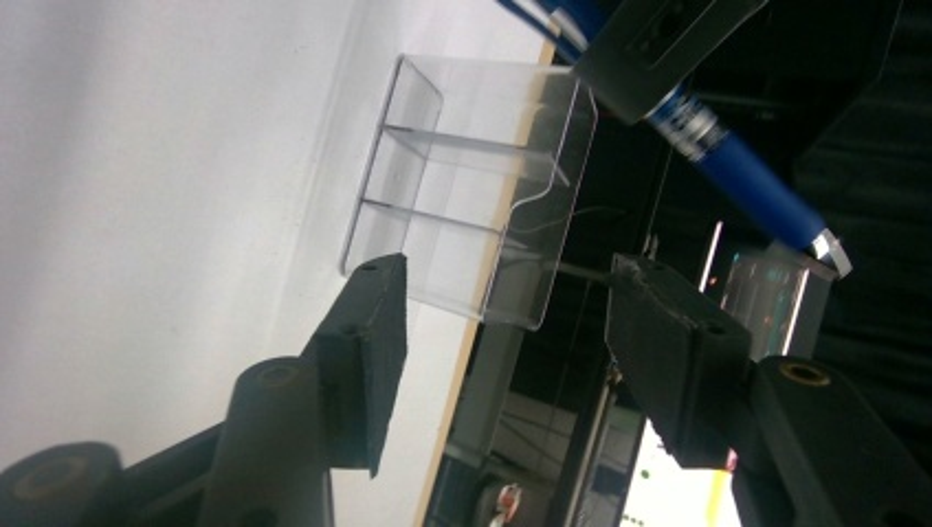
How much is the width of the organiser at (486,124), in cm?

11.6 cm wide.

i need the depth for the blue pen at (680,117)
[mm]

128 mm from the camera.

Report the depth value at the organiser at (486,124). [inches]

It's about 9.2 in away.

